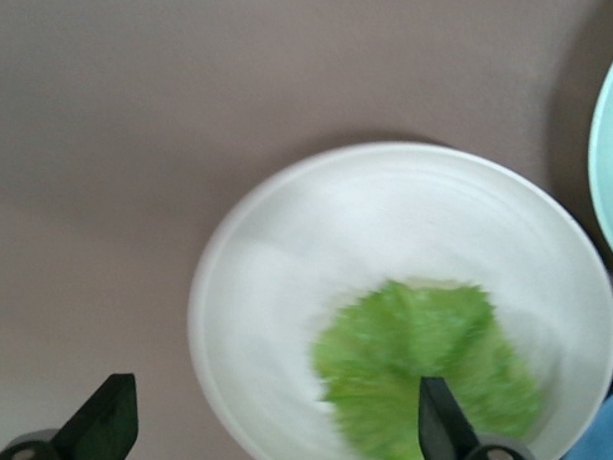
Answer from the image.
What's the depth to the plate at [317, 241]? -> 272 millimetres
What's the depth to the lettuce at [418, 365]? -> 268 millimetres
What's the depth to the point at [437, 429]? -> 127 millimetres
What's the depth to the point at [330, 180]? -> 251 millimetres
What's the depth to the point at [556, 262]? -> 249 millimetres
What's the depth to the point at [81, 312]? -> 320 millimetres
